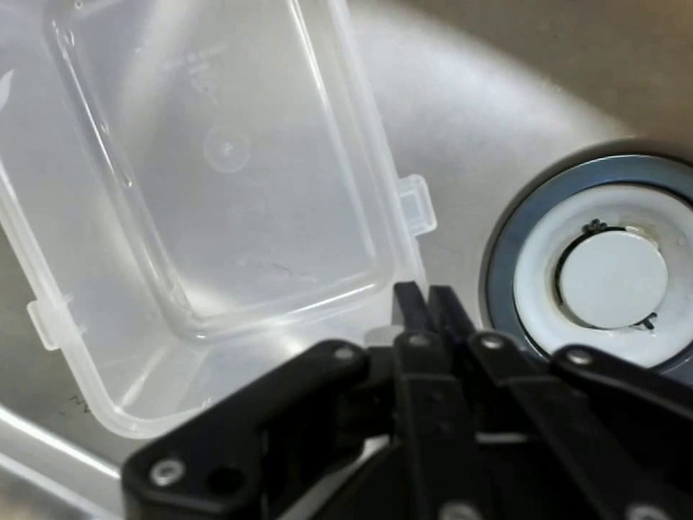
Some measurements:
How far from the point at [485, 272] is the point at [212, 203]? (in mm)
222mm
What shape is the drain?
The drain is round.
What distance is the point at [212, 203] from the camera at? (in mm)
250mm
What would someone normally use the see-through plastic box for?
Storing food or other items
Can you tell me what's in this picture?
A clear plastic container sits in a metal sink beside a round drain, with a black gripper reaching in from the bottom.
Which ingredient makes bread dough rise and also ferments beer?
Yeast
